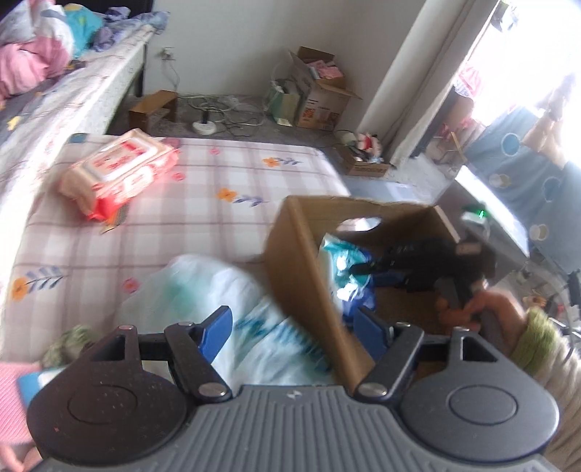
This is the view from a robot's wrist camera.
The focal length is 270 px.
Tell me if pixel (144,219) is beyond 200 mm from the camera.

Yes

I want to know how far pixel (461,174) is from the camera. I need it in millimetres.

1172

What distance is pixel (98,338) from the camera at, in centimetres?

24.4

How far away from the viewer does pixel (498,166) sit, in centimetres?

175.8

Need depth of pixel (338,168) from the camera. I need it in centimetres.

151.6

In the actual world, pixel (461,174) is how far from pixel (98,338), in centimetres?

151.7

